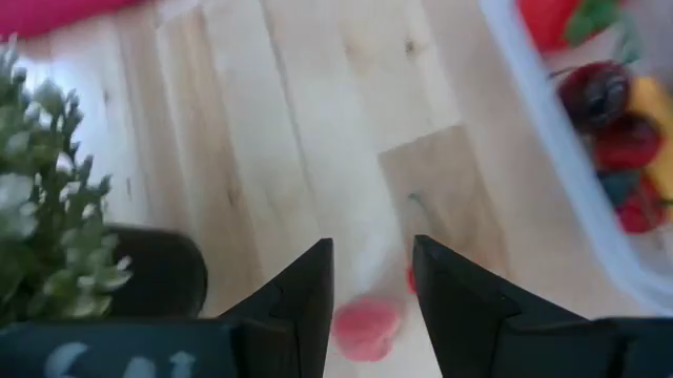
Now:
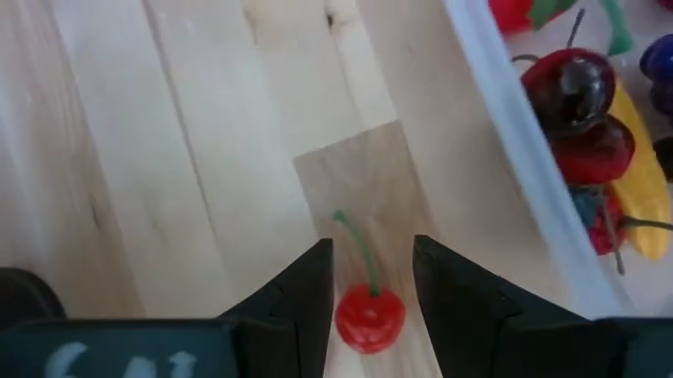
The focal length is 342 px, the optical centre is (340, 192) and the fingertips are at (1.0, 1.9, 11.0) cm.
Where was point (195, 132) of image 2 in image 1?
[304, 135]
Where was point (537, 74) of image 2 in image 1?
[570, 84]
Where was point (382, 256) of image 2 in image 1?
[448, 232]
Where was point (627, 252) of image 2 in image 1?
[667, 228]
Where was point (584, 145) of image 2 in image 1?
[613, 136]
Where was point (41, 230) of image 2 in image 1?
[194, 207]
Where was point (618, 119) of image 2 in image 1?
[644, 112]
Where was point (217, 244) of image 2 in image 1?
[318, 220]
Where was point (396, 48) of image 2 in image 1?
[463, 68]
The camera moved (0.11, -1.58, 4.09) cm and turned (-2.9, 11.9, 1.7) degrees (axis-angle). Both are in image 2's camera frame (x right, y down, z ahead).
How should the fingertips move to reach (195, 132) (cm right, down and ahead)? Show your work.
In image 1: (304, 135)
Lens distortion: small
With the camera's turn undone = (304, 135) rotated by (2.9, -11.9, -1.7) degrees = (227, 116)
Parallax in x = 227 - 195 = 32 px
Pixels from centre = 227 - 340 = -113 px
Depth = (focal length * move right - pixels from centre * move ahead) / parallax = (342 * 0.11 - (-113) * 4.09) / 32 = (37.62 - (-462.17)) / 32 = 499.79 / 32 = 15.6 cm
Right of the camera = (x - centre x) * depth / focal length = (195 - 340) * 15.6 / 342 = -6.6 cm
Down from the camera = (y - centre y) * depth / focal length = (132 - 192) * 15.6 / 342 = -2.7 cm
Offset = (right, down, depth) - fingertips = (-6.6, -2.7, 15.6) - (1.0, 1.9, 11.0) = (-7.6, -4.6, 4.6) cm
Between the fingers? no
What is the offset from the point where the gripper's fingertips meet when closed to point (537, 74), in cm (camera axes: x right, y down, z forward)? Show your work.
In image 1: (570, 84)
Lens distortion: small
With the camera's turn undone = (570, 84) rotated by (2.9, -11.9, -1.7) degrees = (478, 72)
Parallax in x = 478 - 537 = -59 px
Pixels from centre = 478 - 340 = 138 px
Depth = (focal length * move right - pixels from centre * move ahead) / parallax = (342 * 0.11 - 138 * 4.09) / (-59) = (37.62 - 564.42) / (-59) = -526.8 / (-59) = 8.9 cm
Right of the camera = (x - centre x) * depth / focal length = (537 - 340) * 8.9 / 342 = 5.1 cm
Down from the camera = (y - centre y) * depth / focal length = (74 - 192) * 8.9 / 342 = -3.1 cm
Offset = (right, down, depth) - fingertips = (5.1, -3.1, 8.9) - (1.0, 1.9, 11.0) = (4.1, -5.0, -2.1) cm
Between the fingers? no
